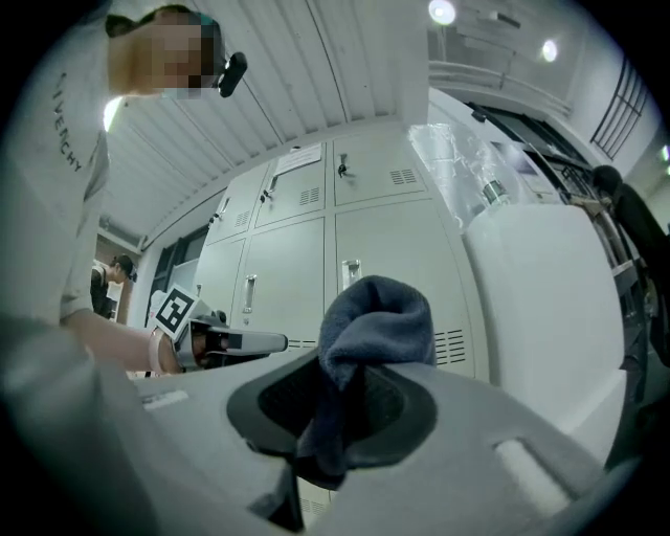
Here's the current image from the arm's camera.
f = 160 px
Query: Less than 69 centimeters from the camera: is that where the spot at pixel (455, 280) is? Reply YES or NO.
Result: YES
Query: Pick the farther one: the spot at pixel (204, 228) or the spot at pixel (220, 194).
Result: spot at pixel (204, 228)
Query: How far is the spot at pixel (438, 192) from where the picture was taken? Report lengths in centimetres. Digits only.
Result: 36
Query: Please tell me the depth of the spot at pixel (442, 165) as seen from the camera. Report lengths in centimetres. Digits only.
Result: 43
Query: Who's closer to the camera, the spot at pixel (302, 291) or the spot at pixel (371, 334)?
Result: spot at pixel (371, 334)
